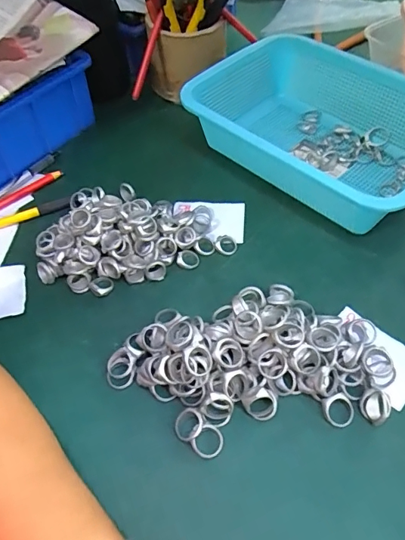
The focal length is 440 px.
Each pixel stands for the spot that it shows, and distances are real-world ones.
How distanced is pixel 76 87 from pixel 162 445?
1.339 feet

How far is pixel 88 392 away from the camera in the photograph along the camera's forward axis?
1.155 feet

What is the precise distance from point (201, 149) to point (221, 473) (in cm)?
36.5

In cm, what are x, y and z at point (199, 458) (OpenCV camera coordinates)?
(-0.2, 13.5, 32.0)

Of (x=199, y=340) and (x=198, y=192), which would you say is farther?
(x=198, y=192)

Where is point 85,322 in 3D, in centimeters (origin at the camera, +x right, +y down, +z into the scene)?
(-10.3, 4.7, 39.5)

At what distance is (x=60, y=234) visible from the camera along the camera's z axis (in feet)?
1.400

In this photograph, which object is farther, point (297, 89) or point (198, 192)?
point (297, 89)

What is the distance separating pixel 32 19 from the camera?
1.590ft

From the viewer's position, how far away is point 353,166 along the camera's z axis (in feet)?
1.613

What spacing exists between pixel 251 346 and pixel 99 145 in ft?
1.093

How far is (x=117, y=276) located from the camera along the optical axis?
413 mm

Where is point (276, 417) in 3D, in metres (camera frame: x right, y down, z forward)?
(0.056, 0.112, 0.337)

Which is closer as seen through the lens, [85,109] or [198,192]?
[198,192]

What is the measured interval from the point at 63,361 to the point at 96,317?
0.048 meters

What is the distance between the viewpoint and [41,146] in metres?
0.529

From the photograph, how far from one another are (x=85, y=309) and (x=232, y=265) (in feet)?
0.471

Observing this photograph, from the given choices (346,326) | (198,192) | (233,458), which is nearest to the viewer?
(233,458)

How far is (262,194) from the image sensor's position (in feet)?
1.588

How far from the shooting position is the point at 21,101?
467 mm

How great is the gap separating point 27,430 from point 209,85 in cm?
40.2

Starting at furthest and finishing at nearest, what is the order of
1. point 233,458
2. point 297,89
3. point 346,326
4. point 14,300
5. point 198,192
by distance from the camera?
point 297,89, point 198,192, point 14,300, point 346,326, point 233,458

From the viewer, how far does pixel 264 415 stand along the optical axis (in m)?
0.335
